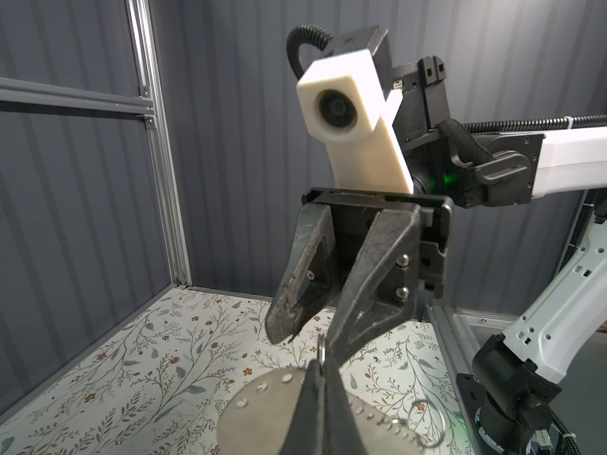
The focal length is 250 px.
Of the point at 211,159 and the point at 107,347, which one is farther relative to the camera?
the point at 211,159

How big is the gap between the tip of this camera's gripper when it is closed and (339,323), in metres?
0.03

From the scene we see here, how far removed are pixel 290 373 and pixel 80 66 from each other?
2.246ft

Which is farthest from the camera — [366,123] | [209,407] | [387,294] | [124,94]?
[124,94]

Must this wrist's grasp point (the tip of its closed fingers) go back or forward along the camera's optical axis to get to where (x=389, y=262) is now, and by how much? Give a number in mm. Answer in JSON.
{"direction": "forward", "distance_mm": 33}

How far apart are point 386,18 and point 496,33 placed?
0.695 feet

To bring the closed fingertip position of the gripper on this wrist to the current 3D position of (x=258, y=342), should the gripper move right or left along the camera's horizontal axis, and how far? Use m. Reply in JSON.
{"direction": "left", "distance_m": 0.101}

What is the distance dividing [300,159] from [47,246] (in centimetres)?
51.3

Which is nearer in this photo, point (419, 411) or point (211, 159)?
point (419, 411)

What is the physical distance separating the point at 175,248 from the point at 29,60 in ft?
1.52

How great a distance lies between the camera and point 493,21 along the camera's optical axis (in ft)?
1.52

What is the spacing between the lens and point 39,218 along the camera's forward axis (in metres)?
0.48

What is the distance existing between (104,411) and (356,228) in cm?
52.5

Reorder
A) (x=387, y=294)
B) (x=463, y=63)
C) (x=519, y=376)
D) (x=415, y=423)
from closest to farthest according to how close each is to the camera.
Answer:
1. (x=387, y=294)
2. (x=519, y=376)
3. (x=415, y=423)
4. (x=463, y=63)

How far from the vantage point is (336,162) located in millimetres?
162

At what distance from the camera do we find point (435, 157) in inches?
8.70

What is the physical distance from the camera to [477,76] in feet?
1.62

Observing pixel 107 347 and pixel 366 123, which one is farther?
pixel 107 347

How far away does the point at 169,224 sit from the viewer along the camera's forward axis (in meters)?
0.76

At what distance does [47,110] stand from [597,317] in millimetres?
872

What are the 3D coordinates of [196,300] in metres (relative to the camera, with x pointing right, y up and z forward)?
(-0.282, -0.182, 0.700)

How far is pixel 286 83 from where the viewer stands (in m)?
0.59

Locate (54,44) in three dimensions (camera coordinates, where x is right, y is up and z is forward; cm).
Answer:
(-43.4, 30.0, 48.0)

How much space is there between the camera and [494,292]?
619 millimetres

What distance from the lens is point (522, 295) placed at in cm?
60.5

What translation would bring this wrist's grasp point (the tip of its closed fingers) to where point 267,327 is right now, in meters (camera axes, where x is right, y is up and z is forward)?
(-0.022, 0.007, 0.028)

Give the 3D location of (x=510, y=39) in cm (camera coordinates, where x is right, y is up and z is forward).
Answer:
(39.8, 33.8, 46.4)
